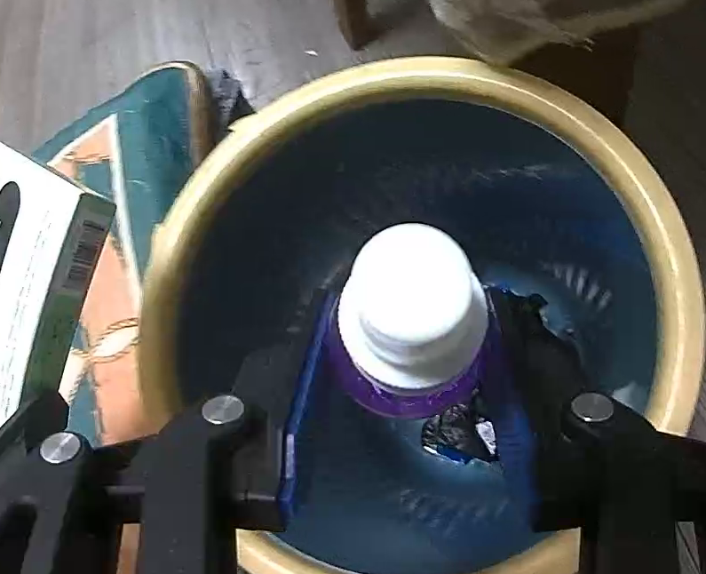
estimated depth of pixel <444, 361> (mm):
96
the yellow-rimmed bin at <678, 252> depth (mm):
193
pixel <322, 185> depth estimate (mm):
317
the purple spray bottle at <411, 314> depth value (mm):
92
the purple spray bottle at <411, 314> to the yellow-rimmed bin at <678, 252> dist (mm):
158
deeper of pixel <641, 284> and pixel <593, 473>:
pixel <641, 284>
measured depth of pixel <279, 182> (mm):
298
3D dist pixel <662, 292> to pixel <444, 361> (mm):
150
